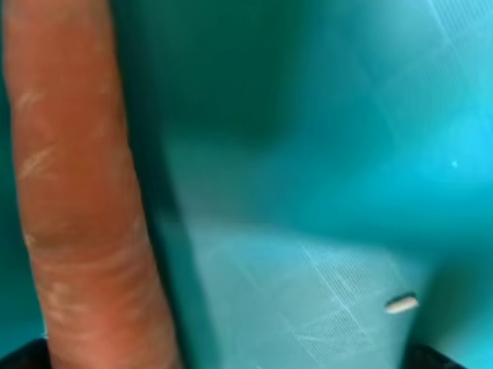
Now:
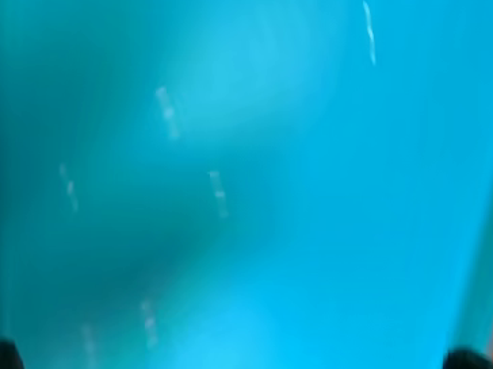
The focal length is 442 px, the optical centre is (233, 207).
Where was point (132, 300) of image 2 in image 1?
out of view
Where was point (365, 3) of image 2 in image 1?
out of view
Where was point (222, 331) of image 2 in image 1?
out of view
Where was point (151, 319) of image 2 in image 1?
out of view
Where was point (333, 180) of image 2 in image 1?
out of view
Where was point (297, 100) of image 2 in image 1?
out of view
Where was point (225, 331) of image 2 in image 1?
out of view
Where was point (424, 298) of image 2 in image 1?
out of view
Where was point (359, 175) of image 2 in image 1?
out of view
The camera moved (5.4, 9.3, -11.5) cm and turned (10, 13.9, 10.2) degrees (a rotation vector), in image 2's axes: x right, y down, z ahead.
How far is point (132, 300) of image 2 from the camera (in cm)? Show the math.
Match in image 1: out of view, so can't triangulate
Estimated depth ≈ 24.3 cm
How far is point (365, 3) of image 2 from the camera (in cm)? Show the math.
Match in image 1: out of view, so can't triangulate
Estimated depth ≈ 21.6 cm
